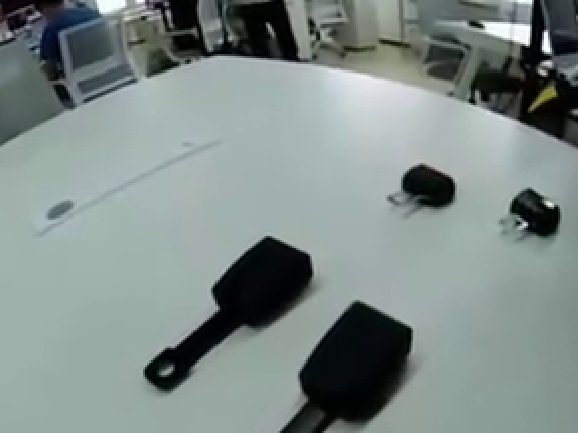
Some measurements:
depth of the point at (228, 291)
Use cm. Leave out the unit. 31.9
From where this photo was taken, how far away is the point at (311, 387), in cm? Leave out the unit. 24.9
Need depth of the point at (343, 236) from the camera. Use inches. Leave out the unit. 16.0
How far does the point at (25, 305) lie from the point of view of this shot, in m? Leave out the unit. 0.360
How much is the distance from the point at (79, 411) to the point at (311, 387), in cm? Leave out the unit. 16.9
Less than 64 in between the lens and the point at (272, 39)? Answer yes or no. No
